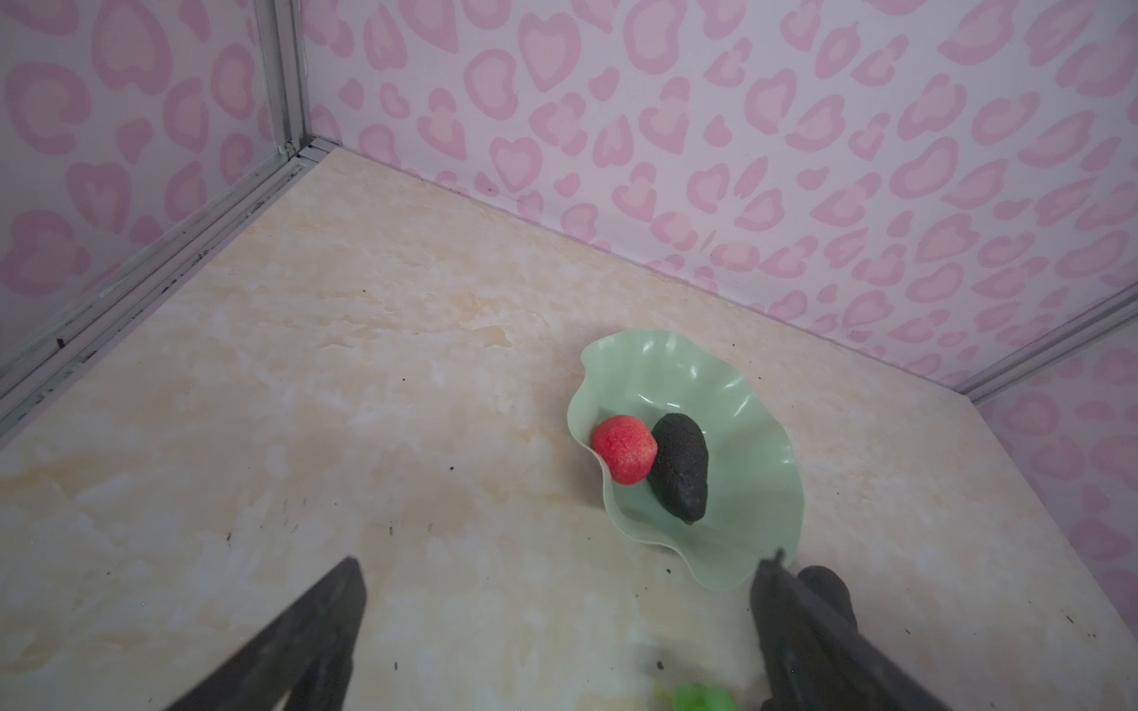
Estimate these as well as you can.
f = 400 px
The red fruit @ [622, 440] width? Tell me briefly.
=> The red fruit @ [622, 440] is approximately 4.4 centimeters in width.
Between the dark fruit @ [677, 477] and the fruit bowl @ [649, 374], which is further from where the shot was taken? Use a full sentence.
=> Between the dark fruit @ [677, 477] and the fruit bowl @ [649, 374], the one that lies farther from the camera is the fruit bowl.
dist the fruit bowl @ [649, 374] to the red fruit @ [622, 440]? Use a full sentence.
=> Taking depth into account, the fruit bowl @ [649, 374] and the red fruit @ [622, 440] are 11.2 centimeters apart.
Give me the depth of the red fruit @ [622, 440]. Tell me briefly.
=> The red fruit @ [622, 440] is at a depth of 33.0 centimeters.
